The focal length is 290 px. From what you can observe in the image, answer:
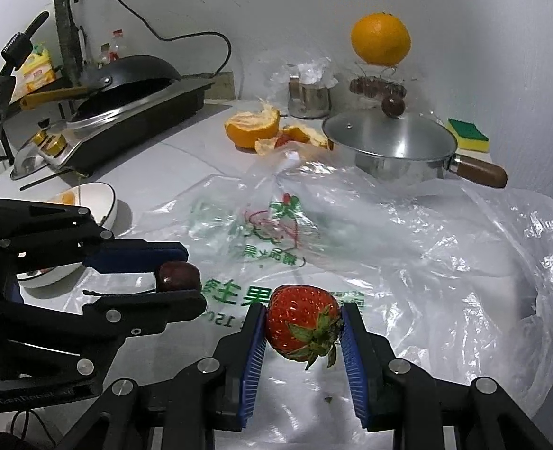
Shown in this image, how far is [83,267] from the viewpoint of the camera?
0.904ft

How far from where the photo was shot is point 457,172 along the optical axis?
0.280 metres

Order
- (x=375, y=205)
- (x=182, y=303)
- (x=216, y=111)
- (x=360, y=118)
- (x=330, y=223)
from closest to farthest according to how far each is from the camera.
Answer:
(x=182, y=303) < (x=375, y=205) < (x=330, y=223) < (x=360, y=118) < (x=216, y=111)

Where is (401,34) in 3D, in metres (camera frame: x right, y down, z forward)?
(0.179, -0.289, 0.341)

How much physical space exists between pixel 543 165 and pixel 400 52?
395 mm

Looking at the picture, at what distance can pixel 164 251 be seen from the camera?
154mm

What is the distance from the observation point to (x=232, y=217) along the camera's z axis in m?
0.251

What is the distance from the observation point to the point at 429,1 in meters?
0.367

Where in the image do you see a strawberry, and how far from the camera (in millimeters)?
(299,324), 105 millimeters

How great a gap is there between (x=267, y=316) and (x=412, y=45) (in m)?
0.570

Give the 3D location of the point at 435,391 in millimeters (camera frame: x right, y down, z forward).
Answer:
(41, 44, 60)

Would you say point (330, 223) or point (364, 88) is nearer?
point (330, 223)

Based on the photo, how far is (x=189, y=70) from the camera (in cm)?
74.1

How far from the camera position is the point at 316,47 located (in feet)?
1.786

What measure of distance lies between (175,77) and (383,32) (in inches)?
20.63

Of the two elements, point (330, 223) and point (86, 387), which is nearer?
point (86, 387)

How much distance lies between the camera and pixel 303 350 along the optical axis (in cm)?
10.4

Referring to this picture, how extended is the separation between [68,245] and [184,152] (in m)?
0.375
